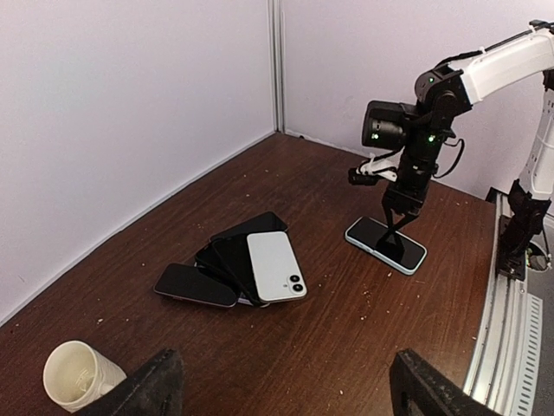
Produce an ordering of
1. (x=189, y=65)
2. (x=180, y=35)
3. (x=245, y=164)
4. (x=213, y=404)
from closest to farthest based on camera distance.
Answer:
1. (x=213, y=404)
2. (x=180, y=35)
3. (x=189, y=65)
4. (x=245, y=164)

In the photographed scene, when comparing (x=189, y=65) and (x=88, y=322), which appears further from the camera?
(x=189, y=65)

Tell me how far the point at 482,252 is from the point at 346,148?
1.751 feet

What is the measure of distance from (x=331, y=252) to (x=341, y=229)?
6.7 cm

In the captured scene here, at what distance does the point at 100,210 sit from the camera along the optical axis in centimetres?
54.8

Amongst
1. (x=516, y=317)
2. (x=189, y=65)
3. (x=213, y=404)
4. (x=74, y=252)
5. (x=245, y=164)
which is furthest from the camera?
(x=245, y=164)

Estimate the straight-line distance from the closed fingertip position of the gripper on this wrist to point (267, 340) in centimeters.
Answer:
32.6

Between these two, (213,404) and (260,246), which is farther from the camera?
(260,246)

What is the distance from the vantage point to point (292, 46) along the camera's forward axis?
31.38 inches

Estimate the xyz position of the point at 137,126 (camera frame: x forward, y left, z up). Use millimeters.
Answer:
(558, 321, 198)

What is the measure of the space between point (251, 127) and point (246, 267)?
55.6 cm

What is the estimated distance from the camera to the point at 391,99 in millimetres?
713

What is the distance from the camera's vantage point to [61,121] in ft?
1.35

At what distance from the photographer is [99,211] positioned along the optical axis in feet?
1.79

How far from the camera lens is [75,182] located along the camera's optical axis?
48.0 cm

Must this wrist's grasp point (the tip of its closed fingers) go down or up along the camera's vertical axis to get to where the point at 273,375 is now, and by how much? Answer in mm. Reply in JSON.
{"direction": "down", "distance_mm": 159}

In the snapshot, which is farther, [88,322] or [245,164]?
[245,164]

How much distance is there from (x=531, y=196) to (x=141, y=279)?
2.384 ft

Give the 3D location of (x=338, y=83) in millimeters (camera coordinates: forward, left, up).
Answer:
(784, -156, 391)

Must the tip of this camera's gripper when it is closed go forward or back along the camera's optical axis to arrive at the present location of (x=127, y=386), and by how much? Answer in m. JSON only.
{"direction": "back", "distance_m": 0.029}

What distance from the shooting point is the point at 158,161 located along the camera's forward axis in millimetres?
641

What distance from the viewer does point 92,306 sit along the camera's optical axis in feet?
1.41

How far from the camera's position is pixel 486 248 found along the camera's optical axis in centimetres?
50.7

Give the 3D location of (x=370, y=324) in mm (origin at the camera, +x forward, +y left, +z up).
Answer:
(405, -128, -161)

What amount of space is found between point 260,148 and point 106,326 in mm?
634

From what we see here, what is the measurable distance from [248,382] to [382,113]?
41.1 centimetres

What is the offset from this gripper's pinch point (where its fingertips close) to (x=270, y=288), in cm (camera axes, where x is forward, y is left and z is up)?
(31.4, 2.1, -4.8)
